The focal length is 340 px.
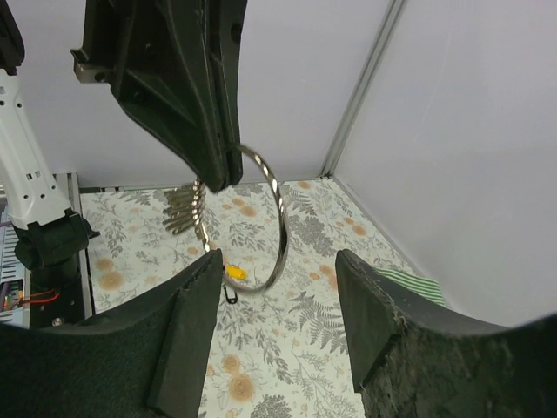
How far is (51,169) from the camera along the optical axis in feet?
2.461

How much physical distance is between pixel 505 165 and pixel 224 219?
1.989 ft

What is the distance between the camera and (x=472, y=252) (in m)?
0.753

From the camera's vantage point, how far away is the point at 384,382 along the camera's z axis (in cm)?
8.3

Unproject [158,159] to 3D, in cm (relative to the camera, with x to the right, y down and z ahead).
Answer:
(-30.7, -13.3, 85.0)

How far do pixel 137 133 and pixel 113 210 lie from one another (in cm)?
18.8

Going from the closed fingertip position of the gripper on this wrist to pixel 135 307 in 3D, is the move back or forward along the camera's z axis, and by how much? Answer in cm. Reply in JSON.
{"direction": "back", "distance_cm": 6.6}

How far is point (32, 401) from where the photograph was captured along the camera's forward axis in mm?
42

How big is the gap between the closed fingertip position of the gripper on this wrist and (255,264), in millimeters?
579

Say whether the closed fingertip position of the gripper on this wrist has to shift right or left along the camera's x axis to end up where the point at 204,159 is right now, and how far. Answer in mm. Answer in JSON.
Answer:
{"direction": "left", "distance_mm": 41}

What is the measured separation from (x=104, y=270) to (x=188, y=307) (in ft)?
1.950

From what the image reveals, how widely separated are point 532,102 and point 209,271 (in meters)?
0.740

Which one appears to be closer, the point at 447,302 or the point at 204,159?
the point at 204,159

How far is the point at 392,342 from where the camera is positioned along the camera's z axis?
7.6cm

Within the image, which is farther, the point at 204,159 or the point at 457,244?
the point at 457,244

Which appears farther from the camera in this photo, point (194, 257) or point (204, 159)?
point (194, 257)

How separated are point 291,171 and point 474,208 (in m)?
0.536

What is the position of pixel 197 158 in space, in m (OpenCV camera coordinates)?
(-0.045, -0.030, 0.185)

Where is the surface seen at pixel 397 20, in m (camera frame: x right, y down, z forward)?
(0.292, -0.486, 0.852)

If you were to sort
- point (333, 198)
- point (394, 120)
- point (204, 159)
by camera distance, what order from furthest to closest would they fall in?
point (333, 198) → point (394, 120) → point (204, 159)

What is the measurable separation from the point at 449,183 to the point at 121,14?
775mm

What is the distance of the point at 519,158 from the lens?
65.3 centimetres

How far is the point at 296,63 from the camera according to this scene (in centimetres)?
84.4

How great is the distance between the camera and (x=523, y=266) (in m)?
0.667

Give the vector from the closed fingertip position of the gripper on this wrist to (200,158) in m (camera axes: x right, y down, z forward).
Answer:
(-0.043, -0.048, 0.034)

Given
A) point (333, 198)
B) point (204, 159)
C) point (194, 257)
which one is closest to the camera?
point (204, 159)

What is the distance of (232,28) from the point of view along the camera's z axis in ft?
0.574
